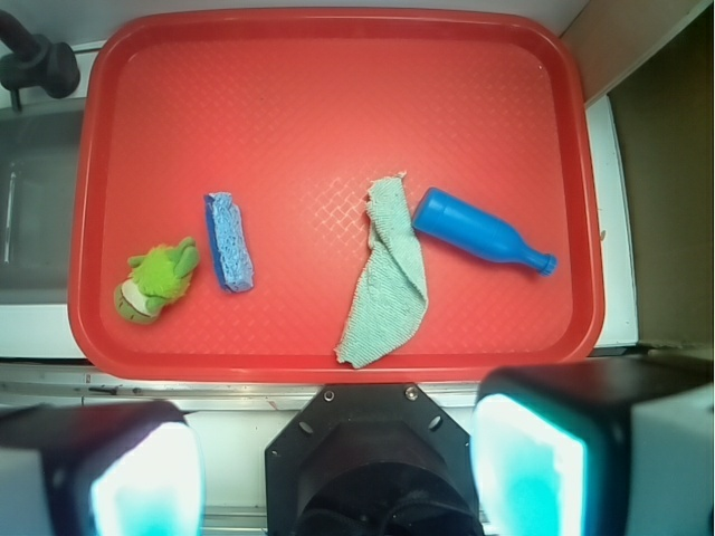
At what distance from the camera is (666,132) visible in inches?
10.54

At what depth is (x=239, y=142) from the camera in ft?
0.972

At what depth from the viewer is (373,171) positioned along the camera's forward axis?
298 mm

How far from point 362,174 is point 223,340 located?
170 mm

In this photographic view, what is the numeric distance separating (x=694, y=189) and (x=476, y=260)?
0.171 metres

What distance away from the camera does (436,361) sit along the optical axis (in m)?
0.277

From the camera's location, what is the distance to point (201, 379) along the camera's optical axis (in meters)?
0.267

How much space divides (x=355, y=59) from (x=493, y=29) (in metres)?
0.123

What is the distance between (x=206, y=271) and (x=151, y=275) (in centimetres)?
4.2

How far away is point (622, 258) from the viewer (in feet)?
0.996

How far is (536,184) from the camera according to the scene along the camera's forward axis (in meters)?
0.302

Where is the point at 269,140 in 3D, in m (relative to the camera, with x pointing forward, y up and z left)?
(0.297, 0.108, 0.057)

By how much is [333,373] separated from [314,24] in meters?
0.286

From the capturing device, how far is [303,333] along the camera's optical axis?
28.3 cm

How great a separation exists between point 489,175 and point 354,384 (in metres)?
0.200

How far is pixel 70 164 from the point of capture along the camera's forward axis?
297 mm

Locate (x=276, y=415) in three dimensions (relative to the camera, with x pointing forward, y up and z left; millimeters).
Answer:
(278, -108, 48)

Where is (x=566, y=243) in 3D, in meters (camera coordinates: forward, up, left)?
(0.298, 0.025, -0.189)
